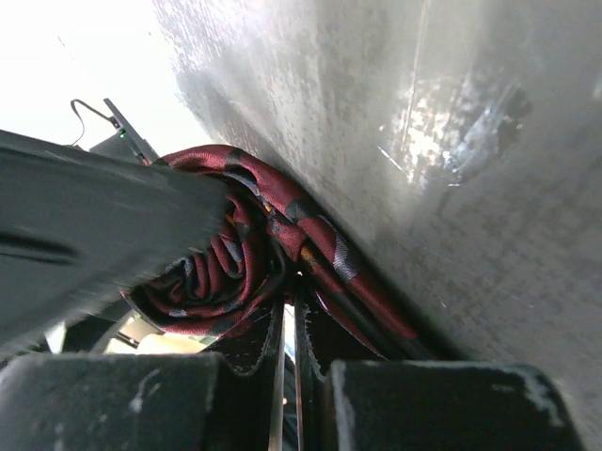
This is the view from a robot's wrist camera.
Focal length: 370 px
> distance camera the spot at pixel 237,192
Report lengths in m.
0.116
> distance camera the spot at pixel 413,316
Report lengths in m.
0.094
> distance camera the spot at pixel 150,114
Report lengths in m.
0.274
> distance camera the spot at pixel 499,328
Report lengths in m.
0.065
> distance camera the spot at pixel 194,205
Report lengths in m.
0.085
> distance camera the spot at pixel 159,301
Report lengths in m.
0.116
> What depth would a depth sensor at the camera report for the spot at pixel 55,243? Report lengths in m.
0.078
